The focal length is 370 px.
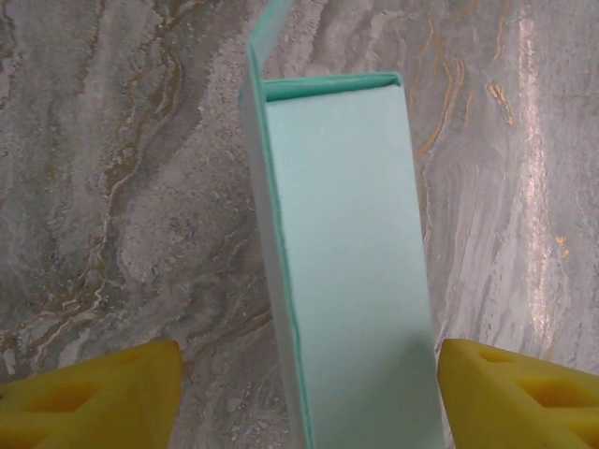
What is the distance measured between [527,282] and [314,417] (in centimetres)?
15.4

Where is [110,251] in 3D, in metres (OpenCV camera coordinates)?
(-0.112, 0.015, 0.212)

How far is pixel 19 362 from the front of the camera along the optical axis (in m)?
0.226

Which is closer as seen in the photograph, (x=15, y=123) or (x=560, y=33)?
(x=560, y=33)

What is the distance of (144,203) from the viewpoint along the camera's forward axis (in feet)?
0.679

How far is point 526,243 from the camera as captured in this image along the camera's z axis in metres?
0.191

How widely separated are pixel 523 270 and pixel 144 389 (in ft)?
0.624

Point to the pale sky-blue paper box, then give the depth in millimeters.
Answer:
(345,261), 91 millimeters

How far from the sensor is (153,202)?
0.677 ft

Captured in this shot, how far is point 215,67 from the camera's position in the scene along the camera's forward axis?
195 millimetres

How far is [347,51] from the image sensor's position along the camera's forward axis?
0.617ft

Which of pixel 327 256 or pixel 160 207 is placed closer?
pixel 327 256

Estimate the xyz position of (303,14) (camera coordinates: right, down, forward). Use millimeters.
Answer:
(0, -109, 188)

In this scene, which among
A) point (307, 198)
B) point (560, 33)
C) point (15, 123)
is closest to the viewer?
point (307, 198)

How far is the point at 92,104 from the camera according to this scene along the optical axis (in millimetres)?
203

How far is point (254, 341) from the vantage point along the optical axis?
0.211 m

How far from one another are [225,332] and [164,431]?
0.421 ft

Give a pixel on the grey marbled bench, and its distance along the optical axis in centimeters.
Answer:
(112, 187), 20.8 centimeters
